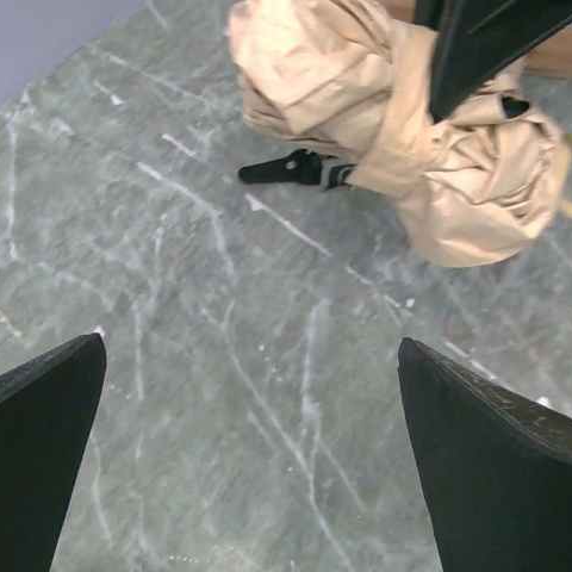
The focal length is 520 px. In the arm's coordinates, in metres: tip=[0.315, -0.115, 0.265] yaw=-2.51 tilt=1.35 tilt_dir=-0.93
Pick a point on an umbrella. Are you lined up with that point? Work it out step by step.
Umbrella: at (410, 131)
Where the gripper would land if it went straight down: (285, 466)
Offset right in the picture ≈ 0.065 m
Offset up in the picture ≈ 0.115 m
Picture right, in the arm's axes = (cos(yaw), sin(yaw)) = (cos(-2.51), sin(-2.51)) = (-0.807, -0.590)
Picture up, in the arm's axes = (-sin(yaw), cos(yaw)) = (0.590, -0.807)
Move = offset right × picture right + offset up × picture up = 0.065 × (-0.807, -0.590) + 0.115 × (0.590, -0.807) = (0.015, -0.131) m
Goal = tip + move = (0.315, -0.115) + (0.015, -0.131) = (0.330, -0.246) m
Distance to move = √(0.015² + (-0.131)²) = 0.132 m
Lined up (within 0.02 m)? 0.132 ≥ 0.02, so no
